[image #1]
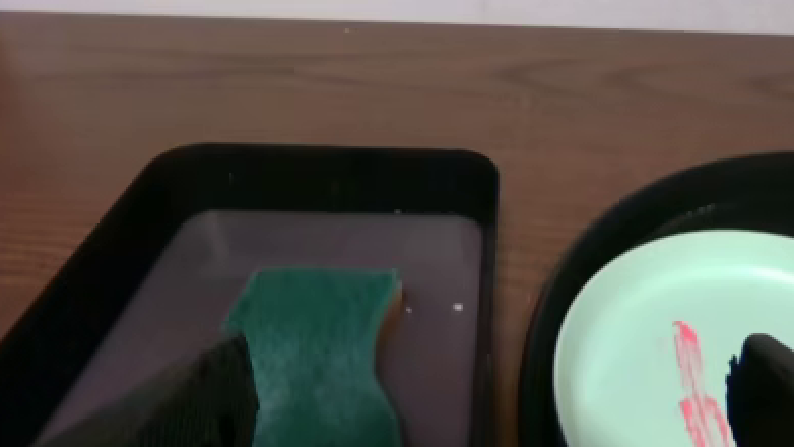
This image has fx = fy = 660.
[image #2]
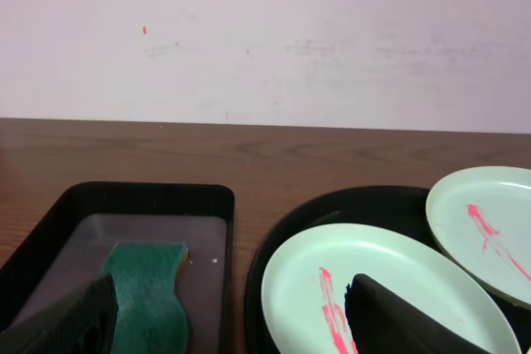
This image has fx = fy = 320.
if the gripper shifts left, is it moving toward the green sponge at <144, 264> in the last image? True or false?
true

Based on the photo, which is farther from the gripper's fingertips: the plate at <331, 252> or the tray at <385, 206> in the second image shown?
tray

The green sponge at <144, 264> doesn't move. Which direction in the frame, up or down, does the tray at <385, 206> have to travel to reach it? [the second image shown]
down

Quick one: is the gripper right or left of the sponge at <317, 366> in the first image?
right

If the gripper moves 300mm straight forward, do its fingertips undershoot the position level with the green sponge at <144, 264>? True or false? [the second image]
false

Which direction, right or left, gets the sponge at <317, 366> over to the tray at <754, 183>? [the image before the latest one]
right

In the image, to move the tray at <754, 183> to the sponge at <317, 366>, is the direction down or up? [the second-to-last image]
down

